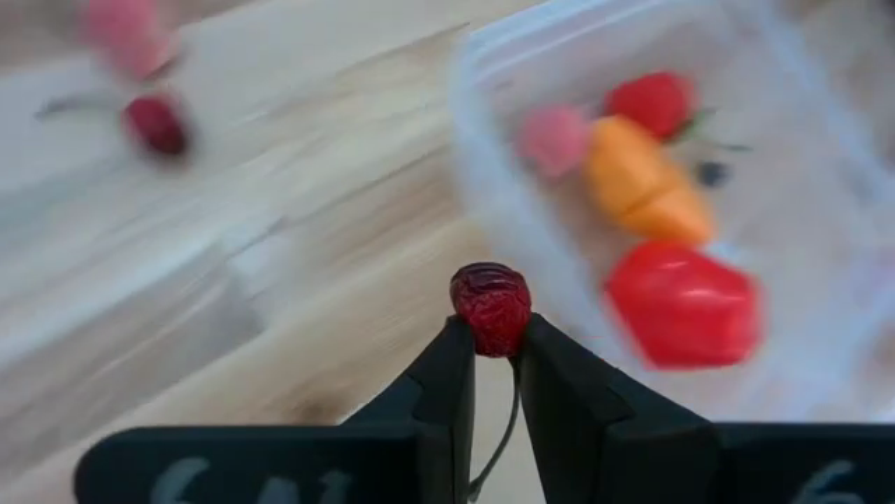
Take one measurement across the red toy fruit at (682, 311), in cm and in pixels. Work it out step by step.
Physical span ≈ 4.7 cm
Edge pixels: (657, 366), (708, 259)
Span in the image = √((708 − 657)² + (366 − 259)²) = 119 px
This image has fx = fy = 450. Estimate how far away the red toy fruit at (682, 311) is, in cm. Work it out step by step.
Distance = focal length × physical span / span in the image = 450 × 4.7 / 119 = 17.8 cm
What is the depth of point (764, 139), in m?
0.289
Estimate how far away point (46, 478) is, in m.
0.141
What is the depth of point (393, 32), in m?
0.220
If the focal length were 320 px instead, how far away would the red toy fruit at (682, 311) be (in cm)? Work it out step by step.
Distance = focal length × physical span / span in the image = 320 × 4.7 / 119 = 12.6 cm
